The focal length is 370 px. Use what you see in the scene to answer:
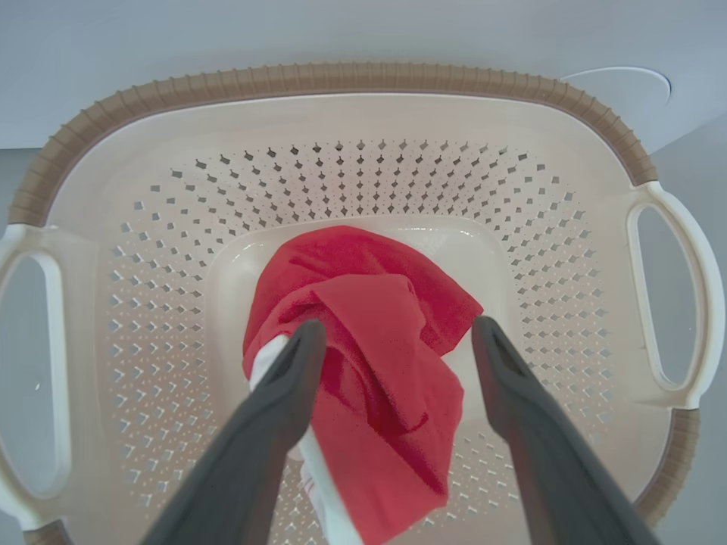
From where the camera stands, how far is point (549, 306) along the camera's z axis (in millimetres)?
206

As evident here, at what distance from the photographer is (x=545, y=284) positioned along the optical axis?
20.9 cm

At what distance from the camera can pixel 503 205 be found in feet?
0.745

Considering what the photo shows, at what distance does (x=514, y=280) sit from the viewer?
0.233m
